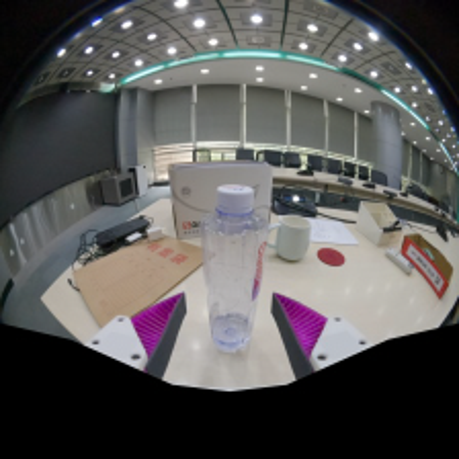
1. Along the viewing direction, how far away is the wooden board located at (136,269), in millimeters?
Its depth is about 395 mm.
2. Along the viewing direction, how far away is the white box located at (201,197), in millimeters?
Its depth is about 506 mm.
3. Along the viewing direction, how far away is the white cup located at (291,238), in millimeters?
Its depth is about 411 mm.
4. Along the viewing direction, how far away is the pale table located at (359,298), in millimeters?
Its depth is about 300 mm.
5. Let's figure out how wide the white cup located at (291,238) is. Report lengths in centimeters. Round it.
I'd estimate 8 cm.
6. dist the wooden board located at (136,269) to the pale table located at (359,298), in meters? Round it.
That's roughly 0.54 m.
